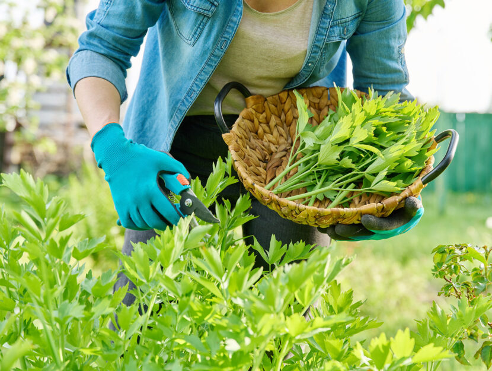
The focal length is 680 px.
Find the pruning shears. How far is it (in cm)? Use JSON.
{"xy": [186, 196], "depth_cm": 89.1}
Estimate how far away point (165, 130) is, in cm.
118.7
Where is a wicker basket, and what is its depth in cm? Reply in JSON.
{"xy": [274, 148], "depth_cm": 115.7}
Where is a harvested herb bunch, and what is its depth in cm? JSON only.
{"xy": [357, 148], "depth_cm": 105.3}
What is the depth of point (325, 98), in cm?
118.6
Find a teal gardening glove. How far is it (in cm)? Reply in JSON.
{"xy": [137, 180], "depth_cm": 96.2}
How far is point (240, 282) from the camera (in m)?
0.68
